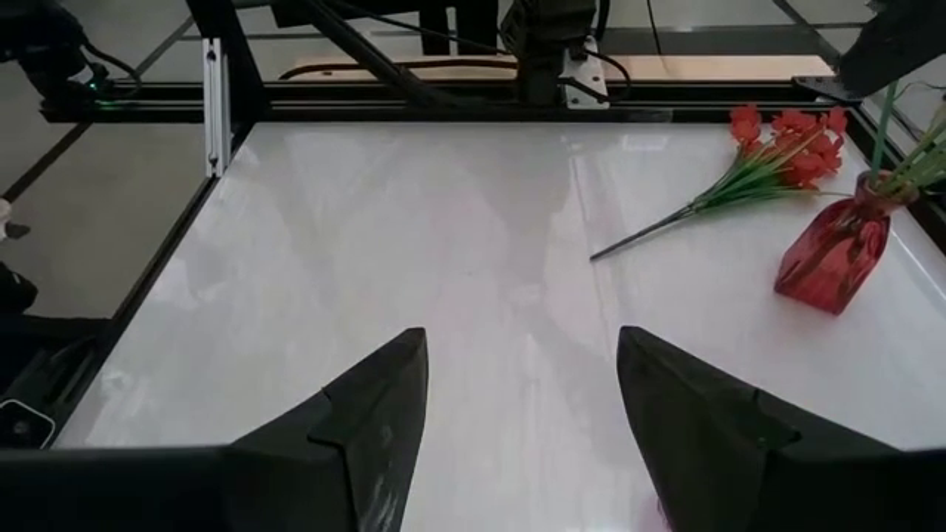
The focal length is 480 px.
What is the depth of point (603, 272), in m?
0.432
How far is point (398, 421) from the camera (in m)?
0.079
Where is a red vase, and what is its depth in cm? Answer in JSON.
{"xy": [829, 260], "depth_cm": 36.6}
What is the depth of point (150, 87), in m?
0.642
